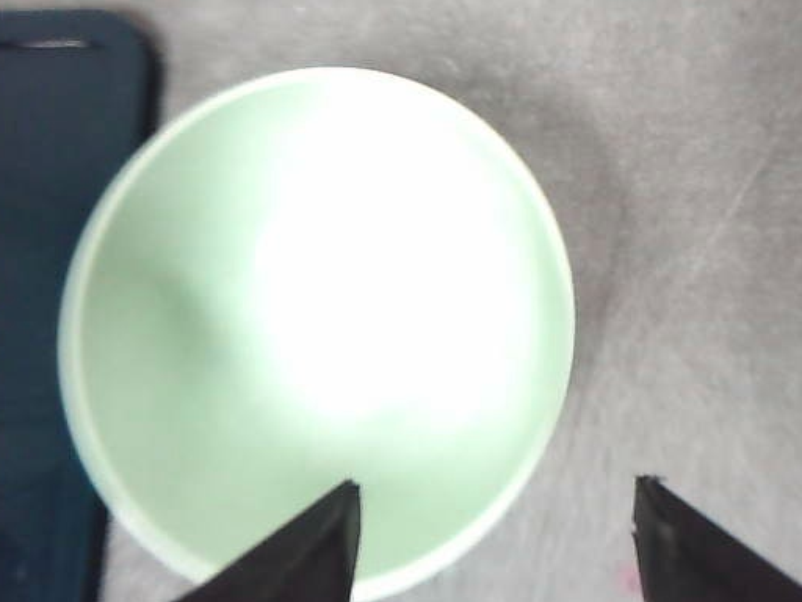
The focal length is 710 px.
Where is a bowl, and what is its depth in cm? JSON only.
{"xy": [317, 325], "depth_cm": 24.1}
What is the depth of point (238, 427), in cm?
24.0
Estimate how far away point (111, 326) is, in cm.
21.0
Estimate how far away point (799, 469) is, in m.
0.213
